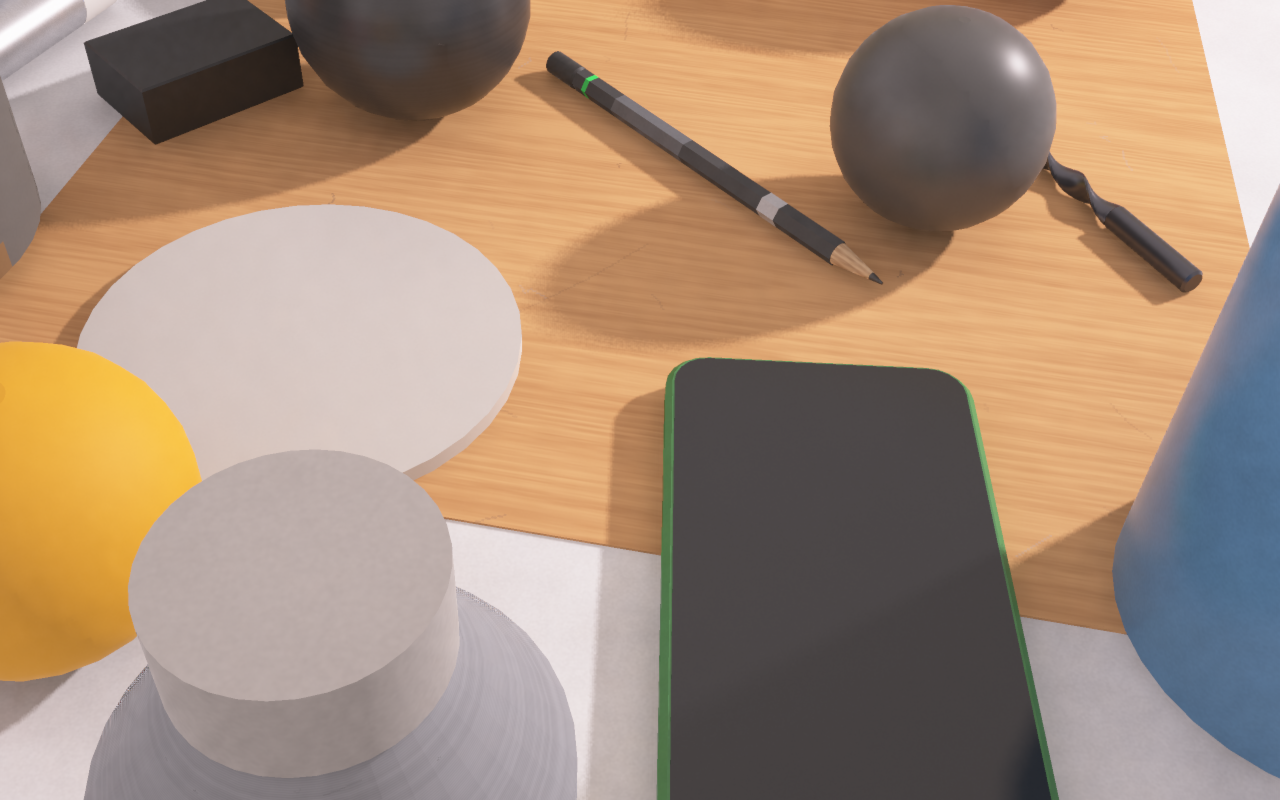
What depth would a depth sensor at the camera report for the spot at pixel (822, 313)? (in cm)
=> 33.4
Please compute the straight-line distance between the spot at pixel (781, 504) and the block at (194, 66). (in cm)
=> 21.0
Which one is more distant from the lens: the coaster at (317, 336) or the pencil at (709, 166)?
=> pencil
